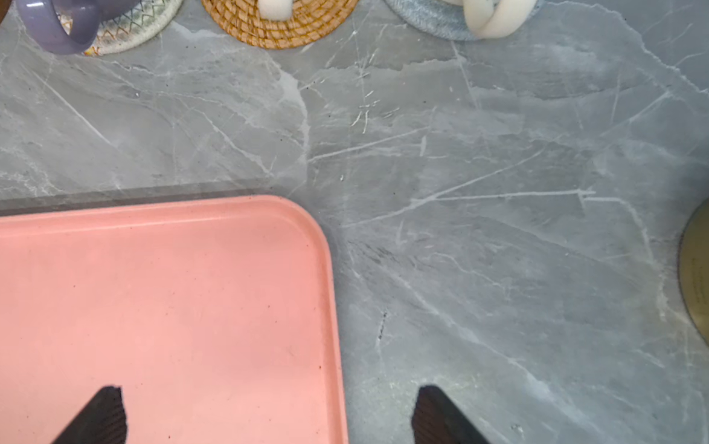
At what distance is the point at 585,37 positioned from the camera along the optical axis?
0.259 meters

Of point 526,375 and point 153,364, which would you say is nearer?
point 153,364

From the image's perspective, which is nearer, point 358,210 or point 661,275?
point 358,210

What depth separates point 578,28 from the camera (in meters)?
0.259

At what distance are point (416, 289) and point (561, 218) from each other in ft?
0.287

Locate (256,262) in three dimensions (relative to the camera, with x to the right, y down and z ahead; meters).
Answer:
(-0.054, 0.020, 0.215)

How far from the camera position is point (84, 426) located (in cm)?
7.4

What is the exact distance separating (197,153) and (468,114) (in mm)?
156

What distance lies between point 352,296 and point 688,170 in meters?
0.196

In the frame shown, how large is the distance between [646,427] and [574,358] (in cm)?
4.3

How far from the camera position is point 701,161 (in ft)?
0.862

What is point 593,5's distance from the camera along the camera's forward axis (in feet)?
0.859

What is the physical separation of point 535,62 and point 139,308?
258mm

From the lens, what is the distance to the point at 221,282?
21.2 centimetres

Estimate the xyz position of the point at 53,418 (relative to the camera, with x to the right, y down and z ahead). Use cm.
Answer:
(-15.4, 9.4, 19.3)

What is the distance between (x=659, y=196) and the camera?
0.257 meters

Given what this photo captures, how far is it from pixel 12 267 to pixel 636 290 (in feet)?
1.090

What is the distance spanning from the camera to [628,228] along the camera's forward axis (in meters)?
0.253

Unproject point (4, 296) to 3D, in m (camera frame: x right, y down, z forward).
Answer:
(-0.187, 0.038, 0.192)

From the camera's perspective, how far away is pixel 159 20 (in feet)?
0.696

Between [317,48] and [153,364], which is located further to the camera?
[317,48]
